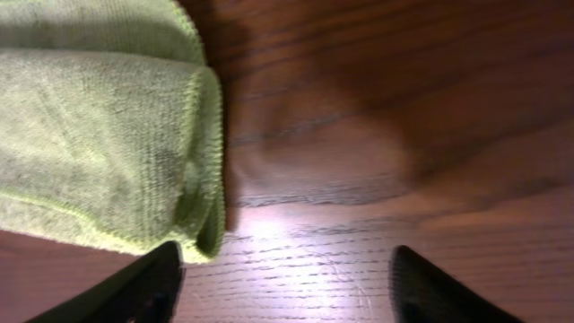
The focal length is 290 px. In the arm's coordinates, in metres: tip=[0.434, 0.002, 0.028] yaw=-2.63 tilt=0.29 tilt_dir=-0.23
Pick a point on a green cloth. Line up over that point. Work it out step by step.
Green cloth: pixel (112, 187)
Spot straight below the gripper: (302, 218)
Offset right in the image ~ -0.071 m
Offset up in the image ~ 0.019 m
Image right, in the arm's axes = (cos(yaw), sin(yaw)) = (cos(-2.63), sin(-2.63)) = (-0.872, -0.490)
Image up, in the arm's axes = (-sin(yaw), cos(yaw)) = (0.490, -0.872)
Move = offset right * image right + offset up * image up = -0.071 * (-0.872, -0.490) + 0.019 * (0.490, -0.872) = (0.071, 0.018) m
Target = tip + move = (0.434, 0.002) + (0.071, 0.018) = (0.505, 0.020) m
Distance to move = sqrt(0.071**2 + 0.018**2) = 0.073 m
Lined up already (within 0.02 m)? 0.073 >= 0.02, so no
